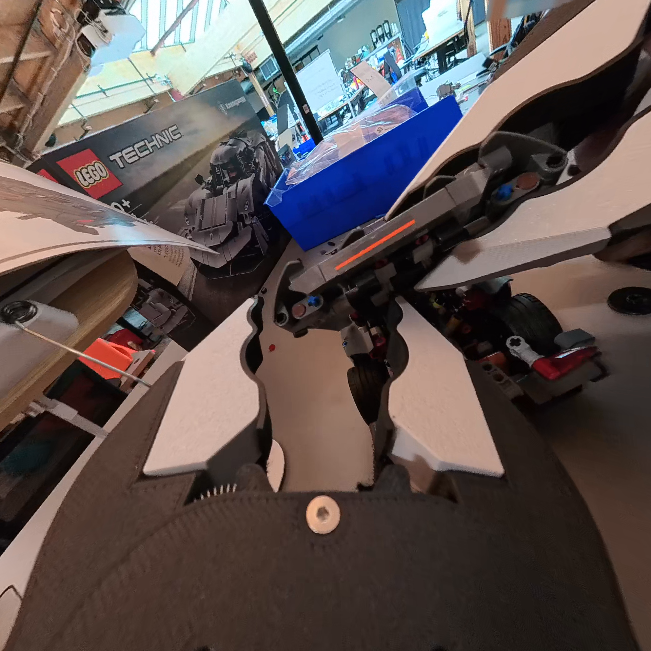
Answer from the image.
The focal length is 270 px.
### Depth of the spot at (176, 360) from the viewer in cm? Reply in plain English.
The distance between the camera and the spot at (176, 360) comes out to 42.9 cm.

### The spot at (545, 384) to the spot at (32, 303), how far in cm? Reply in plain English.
Measured point to point, the spot at (545, 384) and the spot at (32, 303) are 23.6 cm apart.

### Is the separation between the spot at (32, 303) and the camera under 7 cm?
Nope.

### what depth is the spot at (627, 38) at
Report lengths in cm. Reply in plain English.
From where the picture was taken, the spot at (627, 38) is about 8.4 cm away.

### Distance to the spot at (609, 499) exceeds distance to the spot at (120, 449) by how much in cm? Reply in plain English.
Seen from the camera, the spot at (609, 499) lies further off than the spot at (120, 449) by about 5.7 cm.

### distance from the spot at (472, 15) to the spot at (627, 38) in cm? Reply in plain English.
A string stretched from the spot at (472, 15) to the spot at (627, 38) would measure 600.2 cm.

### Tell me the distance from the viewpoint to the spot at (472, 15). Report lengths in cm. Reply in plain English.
The depth of the spot at (472, 15) is 383.0 cm.

